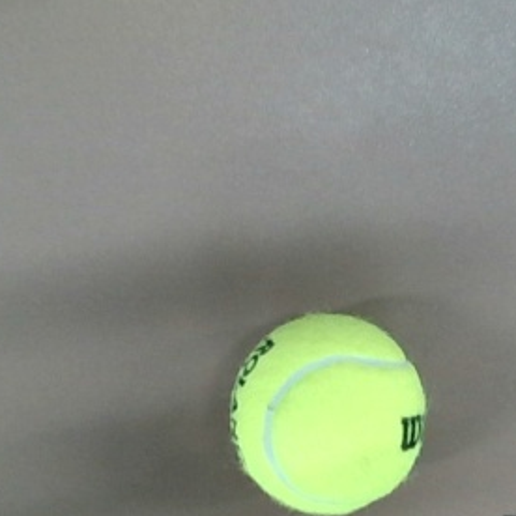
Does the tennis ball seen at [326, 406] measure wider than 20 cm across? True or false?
False.
